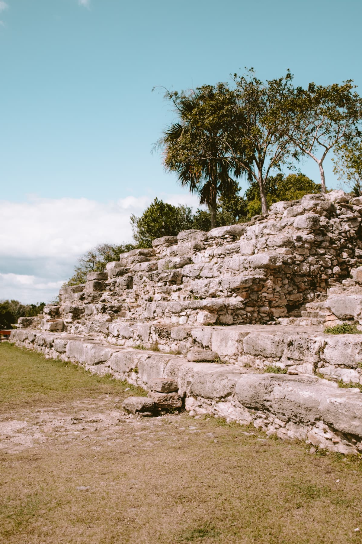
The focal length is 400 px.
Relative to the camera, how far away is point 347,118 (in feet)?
58.1

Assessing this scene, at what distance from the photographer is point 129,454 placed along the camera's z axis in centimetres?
409

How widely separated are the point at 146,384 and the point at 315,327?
3.06 meters

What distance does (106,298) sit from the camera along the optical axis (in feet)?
42.8

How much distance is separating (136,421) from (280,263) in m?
4.19

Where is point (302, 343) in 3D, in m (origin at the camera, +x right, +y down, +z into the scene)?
(1.62, 0.95, 5.31)

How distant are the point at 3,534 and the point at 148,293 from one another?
8769 millimetres

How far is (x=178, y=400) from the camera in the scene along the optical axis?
5.72 metres

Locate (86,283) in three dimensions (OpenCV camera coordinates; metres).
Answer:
(-3.51, 0.43, 14.60)

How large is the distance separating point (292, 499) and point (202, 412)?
8.07 ft

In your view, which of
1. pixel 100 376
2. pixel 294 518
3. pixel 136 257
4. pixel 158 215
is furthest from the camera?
pixel 158 215

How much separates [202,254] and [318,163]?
32.7ft

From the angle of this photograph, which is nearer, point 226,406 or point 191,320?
point 226,406

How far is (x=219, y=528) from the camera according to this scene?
2652mm

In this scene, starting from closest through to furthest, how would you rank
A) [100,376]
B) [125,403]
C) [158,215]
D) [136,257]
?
[125,403]
[100,376]
[136,257]
[158,215]

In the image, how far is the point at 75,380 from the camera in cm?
824

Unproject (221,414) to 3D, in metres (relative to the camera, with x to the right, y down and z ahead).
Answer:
(0.52, 1.83, 5.09)

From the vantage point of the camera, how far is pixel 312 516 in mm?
2748

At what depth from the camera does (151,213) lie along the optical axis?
25.6 meters

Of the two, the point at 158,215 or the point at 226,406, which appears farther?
the point at 158,215

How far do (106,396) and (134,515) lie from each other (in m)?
4.18

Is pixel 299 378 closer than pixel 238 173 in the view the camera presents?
Yes

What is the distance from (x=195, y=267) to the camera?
9.78 meters
